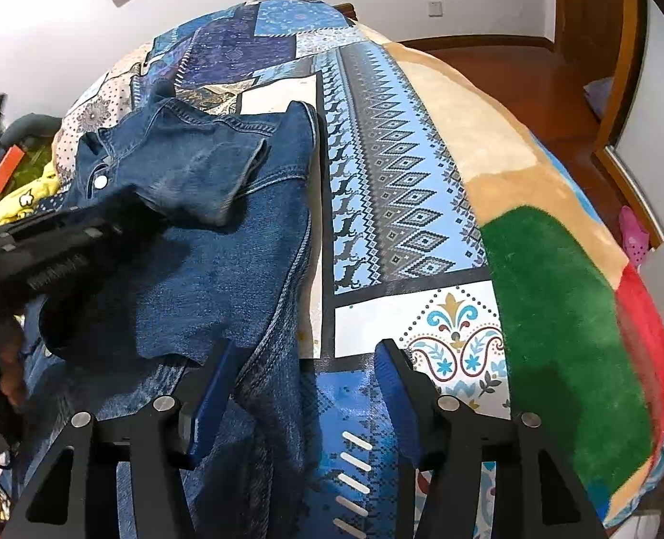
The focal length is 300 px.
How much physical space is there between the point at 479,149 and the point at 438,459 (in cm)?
17.9

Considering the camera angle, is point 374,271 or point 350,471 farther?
point 374,271

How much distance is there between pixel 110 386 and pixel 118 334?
31mm

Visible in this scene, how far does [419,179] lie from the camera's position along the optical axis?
0.164 metres

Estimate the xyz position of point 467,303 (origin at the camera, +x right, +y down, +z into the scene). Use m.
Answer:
(0.062, 0.015, 0.125)

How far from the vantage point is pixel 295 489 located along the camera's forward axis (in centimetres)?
9.4

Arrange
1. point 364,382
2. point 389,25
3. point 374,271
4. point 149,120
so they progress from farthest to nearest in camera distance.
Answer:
point 389,25, point 149,120, point 374,271, point 364,382

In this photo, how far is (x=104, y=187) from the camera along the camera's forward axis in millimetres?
254

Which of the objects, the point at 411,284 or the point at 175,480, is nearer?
the point at 175,480

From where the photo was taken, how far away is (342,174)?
0.618ft

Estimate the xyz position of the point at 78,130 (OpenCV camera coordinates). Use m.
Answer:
(-0.565, -0.326, 0.430)

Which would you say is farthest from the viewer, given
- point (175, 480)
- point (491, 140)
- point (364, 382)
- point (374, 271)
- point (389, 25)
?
point (389, 25)

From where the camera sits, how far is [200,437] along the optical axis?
0.211 feet

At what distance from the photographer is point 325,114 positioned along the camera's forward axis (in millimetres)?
227

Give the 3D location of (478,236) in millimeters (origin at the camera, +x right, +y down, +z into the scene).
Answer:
(75, -17, 138)

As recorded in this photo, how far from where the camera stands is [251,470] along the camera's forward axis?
94 millimetres

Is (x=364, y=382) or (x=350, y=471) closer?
(x=350, y=471)

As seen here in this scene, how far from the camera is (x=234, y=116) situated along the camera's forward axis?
264 millimetres

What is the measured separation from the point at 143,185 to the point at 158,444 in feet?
0.867

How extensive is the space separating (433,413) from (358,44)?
438 mm

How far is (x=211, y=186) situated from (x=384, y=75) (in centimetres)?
19.3

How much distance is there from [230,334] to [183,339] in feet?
0.083

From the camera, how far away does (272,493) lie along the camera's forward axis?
3.57 inches
